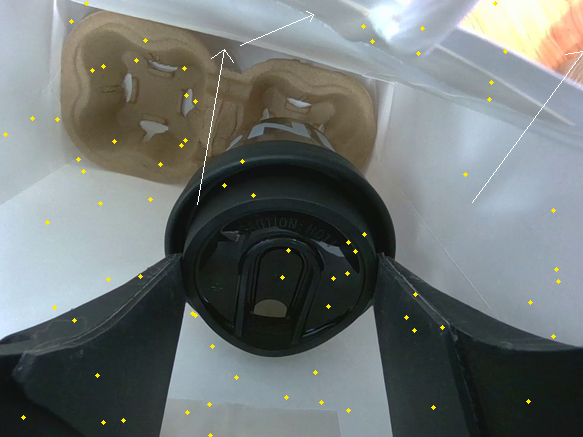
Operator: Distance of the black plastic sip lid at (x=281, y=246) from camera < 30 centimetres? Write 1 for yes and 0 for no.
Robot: 1
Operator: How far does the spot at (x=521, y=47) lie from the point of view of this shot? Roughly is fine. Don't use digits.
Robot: Thirty centimetres
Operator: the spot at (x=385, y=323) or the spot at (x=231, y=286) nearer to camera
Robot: The spot at (x=385, y=323)
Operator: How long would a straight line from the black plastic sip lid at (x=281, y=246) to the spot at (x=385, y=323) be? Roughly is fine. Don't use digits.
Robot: Four centimetres
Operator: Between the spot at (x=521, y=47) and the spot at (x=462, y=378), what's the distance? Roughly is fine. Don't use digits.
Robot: Thirty-two centimetres
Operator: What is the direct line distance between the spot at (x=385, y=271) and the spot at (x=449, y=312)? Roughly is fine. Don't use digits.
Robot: Three centimetres
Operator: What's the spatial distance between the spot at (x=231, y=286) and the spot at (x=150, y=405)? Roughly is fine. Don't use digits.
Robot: Five centimetres
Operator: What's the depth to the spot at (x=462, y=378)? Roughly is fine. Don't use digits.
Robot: Seven centimetres
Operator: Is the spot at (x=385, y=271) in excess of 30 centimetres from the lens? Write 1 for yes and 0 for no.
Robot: 0
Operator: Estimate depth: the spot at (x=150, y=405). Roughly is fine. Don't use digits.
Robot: Ten centimetres
